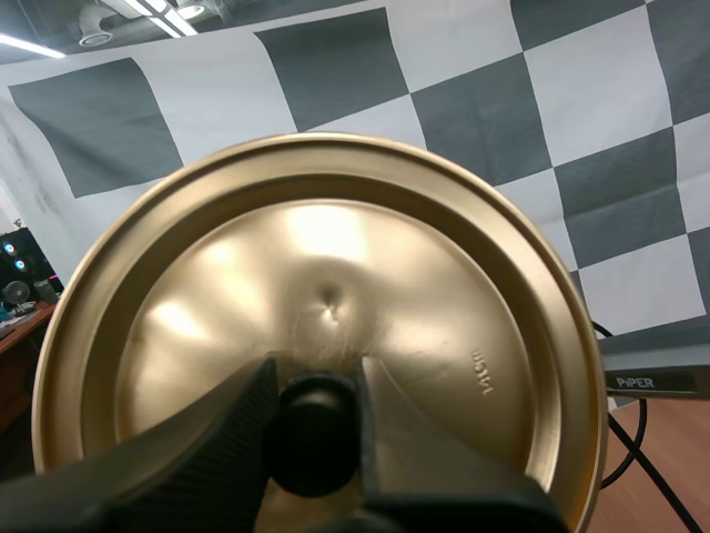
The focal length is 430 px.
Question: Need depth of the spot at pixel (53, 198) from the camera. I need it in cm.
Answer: 57.6 centimetres

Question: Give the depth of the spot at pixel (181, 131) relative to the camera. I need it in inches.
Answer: 22.8 inches

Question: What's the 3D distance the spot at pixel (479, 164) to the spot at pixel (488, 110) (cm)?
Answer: 7.2 centimetres

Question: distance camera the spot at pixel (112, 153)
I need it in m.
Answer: 0.579 metres

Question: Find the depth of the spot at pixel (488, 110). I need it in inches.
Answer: 22.8 inches

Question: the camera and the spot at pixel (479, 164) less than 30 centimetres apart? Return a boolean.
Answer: False

